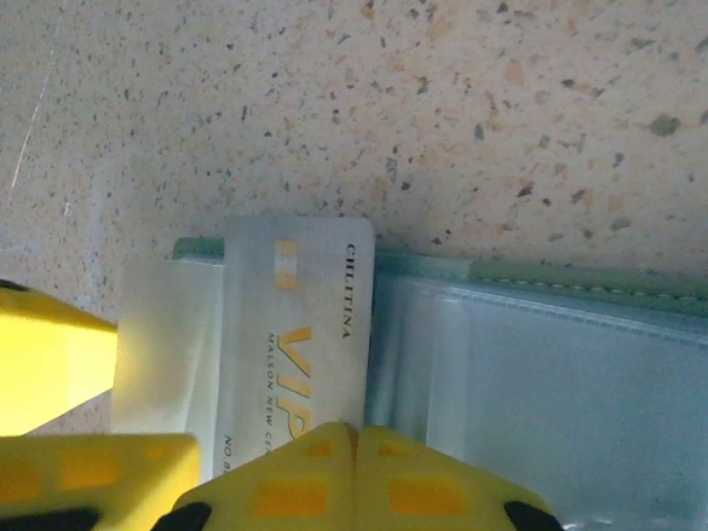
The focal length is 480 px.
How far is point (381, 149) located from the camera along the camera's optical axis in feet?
0.353

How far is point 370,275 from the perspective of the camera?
90mm

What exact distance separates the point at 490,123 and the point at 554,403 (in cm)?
5.3

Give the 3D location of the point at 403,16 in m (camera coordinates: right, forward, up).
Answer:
(0.011, 0.104, 0.054)

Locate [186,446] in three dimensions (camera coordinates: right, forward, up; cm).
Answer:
(-3.6, 10.0, -3.9)

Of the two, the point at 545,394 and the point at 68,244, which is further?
the point at 68,244

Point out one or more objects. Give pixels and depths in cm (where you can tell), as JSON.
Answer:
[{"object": "open card holder", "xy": [444, 269], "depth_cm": 9.8}, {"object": "pale VIP card", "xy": [305, 307], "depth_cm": 10.1}, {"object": "clear sleeve", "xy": [166, 332]}]

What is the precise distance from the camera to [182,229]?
15.8 cm

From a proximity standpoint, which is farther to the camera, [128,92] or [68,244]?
[68,244]

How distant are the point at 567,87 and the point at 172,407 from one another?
0.411 feet

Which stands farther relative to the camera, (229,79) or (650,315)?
(229,79)

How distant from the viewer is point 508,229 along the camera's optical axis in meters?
0.090

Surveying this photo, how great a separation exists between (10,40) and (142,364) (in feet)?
0.772

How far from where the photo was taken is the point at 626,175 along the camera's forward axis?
0.255ft

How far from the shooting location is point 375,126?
109 mm

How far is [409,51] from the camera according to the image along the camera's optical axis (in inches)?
4.06

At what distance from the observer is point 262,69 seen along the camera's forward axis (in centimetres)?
13.3

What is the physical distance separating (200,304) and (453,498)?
3.45 inches
